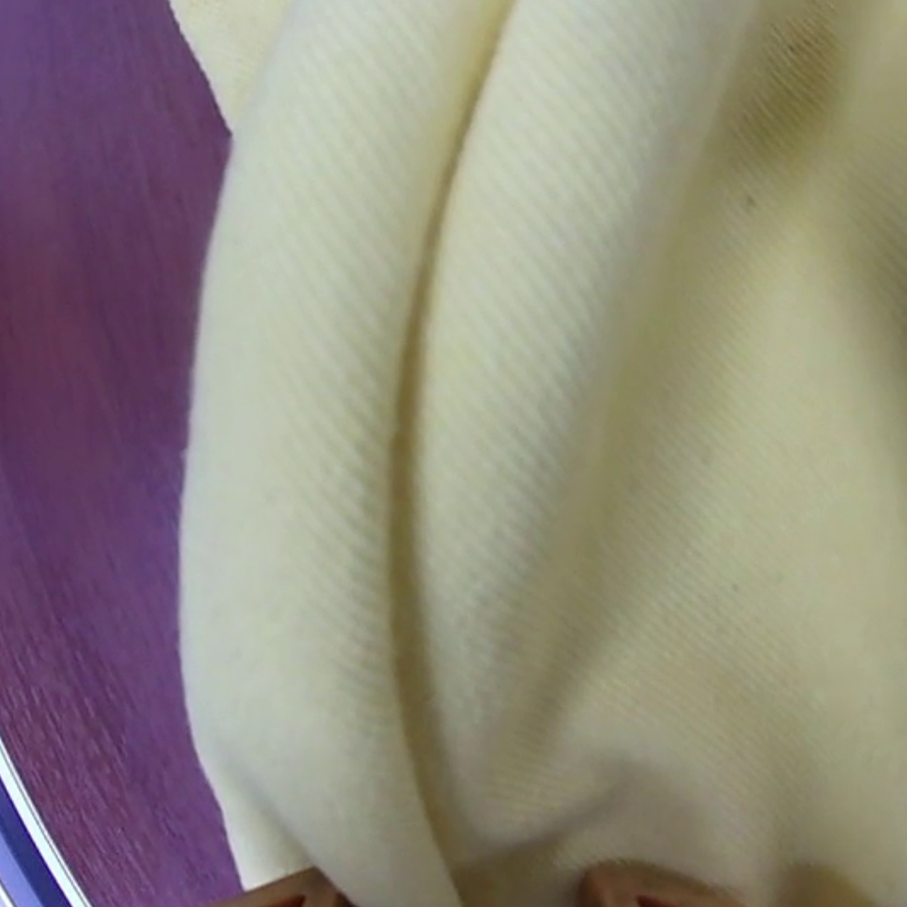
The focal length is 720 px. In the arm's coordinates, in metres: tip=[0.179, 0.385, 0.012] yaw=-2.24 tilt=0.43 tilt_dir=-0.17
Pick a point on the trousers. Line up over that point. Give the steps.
Trousers: pixel (675, 470)
Where the gripper would land: (509, 876)
Error right in the image ≈ 0.020 m
Error up in the image ≈ 0.055 m
Image right, in the arm's axes = (cos(yaw), sin(yaw)) = (cos(-2.24), sin(-2.24)) = (-0.620, -0.784)
Image up, in the arm's axes = (-sin(yaw), cos(yaw)) = (0.784, -0.620)
Move = error right × image right + error up × image up = 0.020 × (-0.620, -0.784) + 0.055 × (0.784, -0.620) = (0.031, -0.050) m
New position = tip + move = (0.179, 0.385) + (0.031, -0.050) = (0.210, 0.335) m
Distance to move = √(0.031² + (-0.050)²) = 0.059 m
Lined up before the move (within 0.02 m)? 0.059 ≥ 0.02, so no
